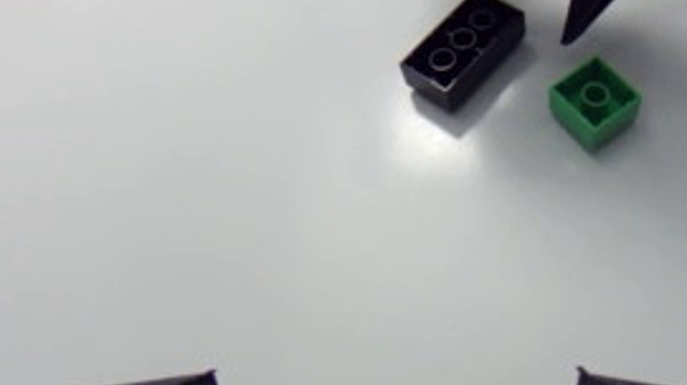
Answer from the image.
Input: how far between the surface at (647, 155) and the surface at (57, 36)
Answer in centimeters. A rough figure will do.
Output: Around 44 cm
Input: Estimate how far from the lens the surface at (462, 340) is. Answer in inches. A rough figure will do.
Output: Around 9 in
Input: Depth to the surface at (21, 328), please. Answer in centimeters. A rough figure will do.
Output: Around 32 cm
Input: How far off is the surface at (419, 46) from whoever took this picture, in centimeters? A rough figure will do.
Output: Around 28 cm
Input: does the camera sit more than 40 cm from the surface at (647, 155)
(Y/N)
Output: N
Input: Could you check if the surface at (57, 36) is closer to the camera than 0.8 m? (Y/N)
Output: Y
